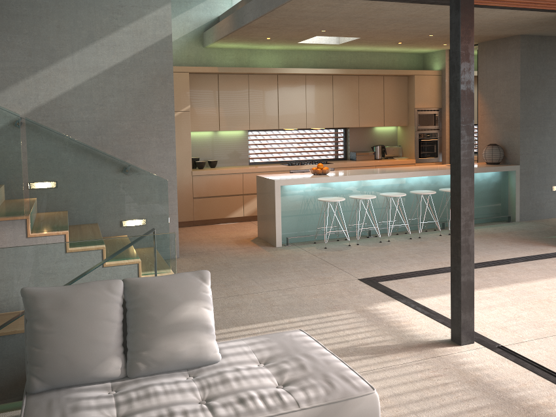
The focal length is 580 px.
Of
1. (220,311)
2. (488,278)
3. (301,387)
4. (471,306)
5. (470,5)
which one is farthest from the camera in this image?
(488,278)

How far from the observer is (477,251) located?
7.20 metres

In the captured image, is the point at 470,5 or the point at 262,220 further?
the point at 262,220

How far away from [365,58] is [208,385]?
29.2ft

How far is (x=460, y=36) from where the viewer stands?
3.98 m

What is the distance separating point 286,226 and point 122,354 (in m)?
5.00

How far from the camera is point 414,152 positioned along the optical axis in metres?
10.7

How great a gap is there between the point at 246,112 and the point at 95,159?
447cm

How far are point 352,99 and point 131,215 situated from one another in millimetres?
5753

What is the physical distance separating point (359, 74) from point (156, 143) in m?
4.65

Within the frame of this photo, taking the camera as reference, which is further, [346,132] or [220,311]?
[346,132]

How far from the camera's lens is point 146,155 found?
23.1 feet

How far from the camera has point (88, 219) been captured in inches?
222

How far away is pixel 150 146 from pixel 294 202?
211 cm

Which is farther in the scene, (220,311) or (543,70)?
(543,70)

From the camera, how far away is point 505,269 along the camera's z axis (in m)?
6.43

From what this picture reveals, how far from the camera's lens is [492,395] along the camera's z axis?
11.7 feet

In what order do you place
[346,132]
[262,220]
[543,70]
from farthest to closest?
1. [346,132]
2. [543,70]
3. [262,220]

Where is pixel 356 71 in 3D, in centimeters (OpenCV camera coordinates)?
(139, -243, 1006)

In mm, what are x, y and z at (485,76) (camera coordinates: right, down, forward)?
(3517, -2232, 9553)

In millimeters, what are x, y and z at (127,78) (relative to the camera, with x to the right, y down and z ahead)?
(-1793, -1545, 6828)

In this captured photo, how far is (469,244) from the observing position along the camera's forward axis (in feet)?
13.9

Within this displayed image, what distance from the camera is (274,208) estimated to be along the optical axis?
7.73m
